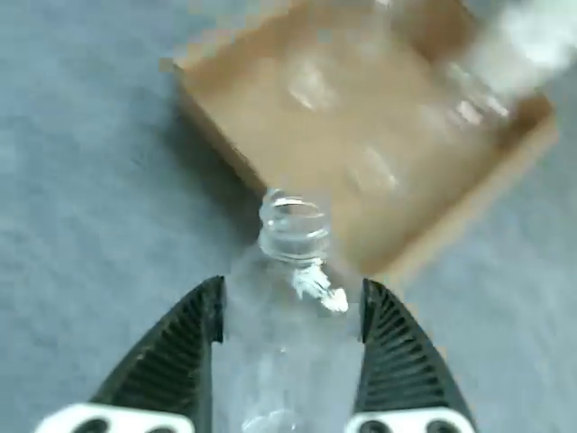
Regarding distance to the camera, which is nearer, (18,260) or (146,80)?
(18,260)

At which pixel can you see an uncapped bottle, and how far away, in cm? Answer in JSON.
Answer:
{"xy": [291, 225], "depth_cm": 12.8}

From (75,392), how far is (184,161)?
4.83 inches

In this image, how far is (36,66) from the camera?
0.215 metres

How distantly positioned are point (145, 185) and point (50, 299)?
0.229ft

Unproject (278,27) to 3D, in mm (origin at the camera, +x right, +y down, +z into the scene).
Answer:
(-12, -106, 229)

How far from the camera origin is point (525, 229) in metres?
0.255

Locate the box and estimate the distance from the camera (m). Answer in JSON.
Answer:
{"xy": [252, 118], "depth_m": 0.231}

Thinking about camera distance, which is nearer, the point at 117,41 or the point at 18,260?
the point at 18,260

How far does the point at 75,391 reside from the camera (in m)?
0.187

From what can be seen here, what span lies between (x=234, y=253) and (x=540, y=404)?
19.6 centimetres

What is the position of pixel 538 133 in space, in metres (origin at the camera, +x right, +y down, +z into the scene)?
(0.131, -0.046, 0.222)

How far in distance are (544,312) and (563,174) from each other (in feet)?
0.306

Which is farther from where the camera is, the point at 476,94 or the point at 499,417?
the point at 476,94

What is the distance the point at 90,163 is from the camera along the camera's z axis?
0.209 meters

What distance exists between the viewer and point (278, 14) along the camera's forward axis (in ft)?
0.714

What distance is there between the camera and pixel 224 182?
22.2cm

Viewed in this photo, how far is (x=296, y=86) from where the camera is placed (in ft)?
0.791

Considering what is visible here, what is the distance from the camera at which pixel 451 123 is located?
0.258 metres
